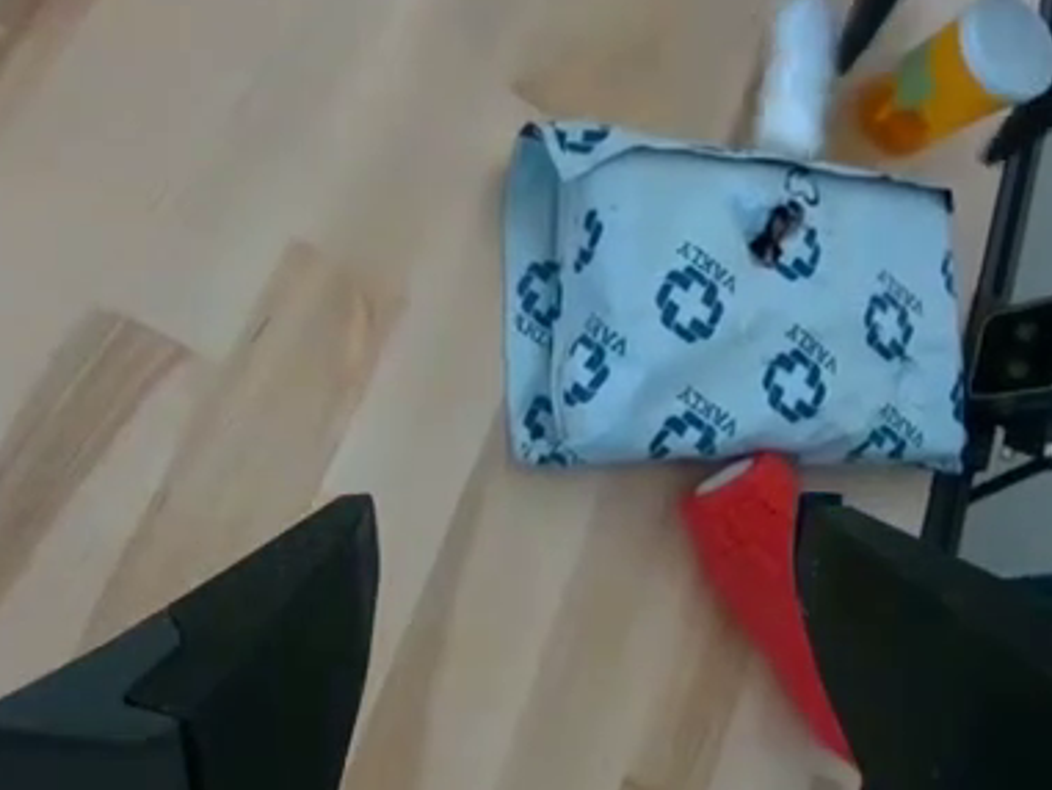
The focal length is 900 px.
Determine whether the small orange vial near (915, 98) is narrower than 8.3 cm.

Yes.

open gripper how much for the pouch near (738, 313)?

11.0 cm.

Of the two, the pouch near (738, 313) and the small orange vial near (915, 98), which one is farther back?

The small orange vial.

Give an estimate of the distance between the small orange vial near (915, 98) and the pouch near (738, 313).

16.8 cm.

